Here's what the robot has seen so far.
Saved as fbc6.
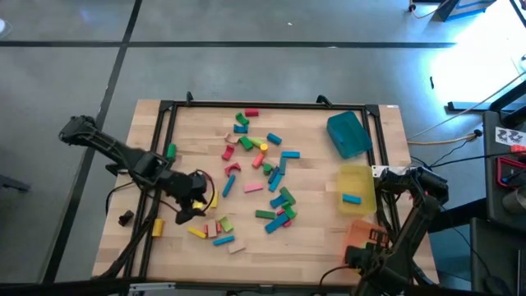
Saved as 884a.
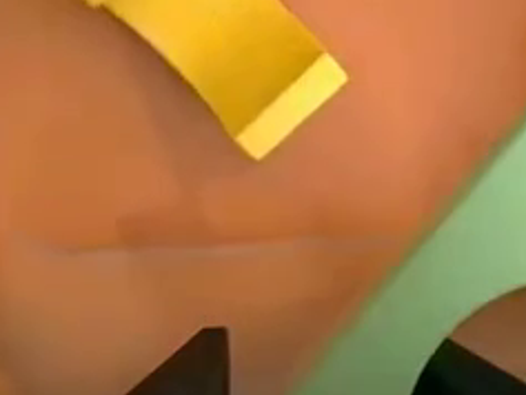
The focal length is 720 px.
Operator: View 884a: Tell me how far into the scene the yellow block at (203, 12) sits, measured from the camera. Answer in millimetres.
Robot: 161
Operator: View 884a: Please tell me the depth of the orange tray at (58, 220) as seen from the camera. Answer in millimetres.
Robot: 202
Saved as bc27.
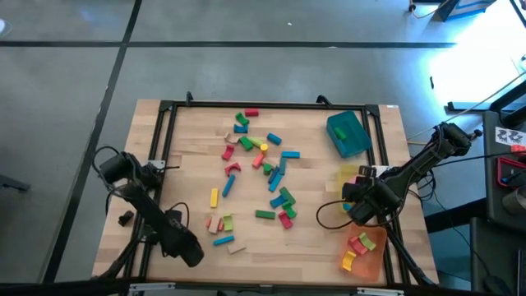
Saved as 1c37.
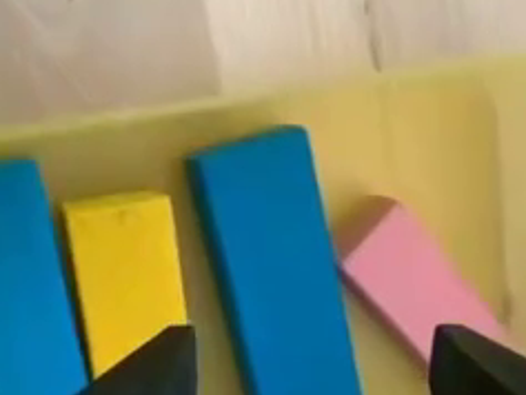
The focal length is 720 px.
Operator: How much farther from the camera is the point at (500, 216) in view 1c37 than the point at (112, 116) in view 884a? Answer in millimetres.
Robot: 34
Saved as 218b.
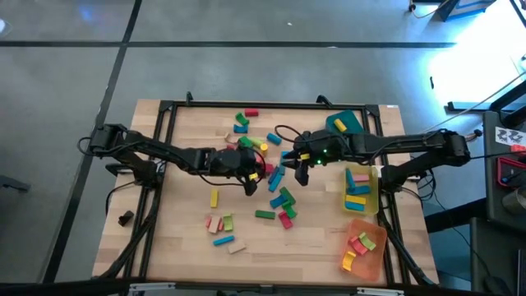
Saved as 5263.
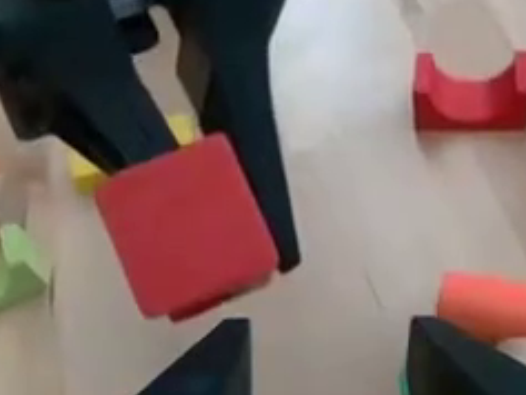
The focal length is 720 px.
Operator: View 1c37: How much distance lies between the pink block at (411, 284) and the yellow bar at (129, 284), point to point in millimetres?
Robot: 81
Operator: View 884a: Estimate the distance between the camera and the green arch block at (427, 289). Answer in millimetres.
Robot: 83
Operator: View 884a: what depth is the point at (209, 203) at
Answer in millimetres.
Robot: 212
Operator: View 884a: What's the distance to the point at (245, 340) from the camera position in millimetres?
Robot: 230
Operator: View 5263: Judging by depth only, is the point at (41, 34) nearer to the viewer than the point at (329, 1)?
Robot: Yes
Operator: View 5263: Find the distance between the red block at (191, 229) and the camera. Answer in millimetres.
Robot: 145
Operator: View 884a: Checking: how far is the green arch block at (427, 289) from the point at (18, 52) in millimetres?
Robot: 132
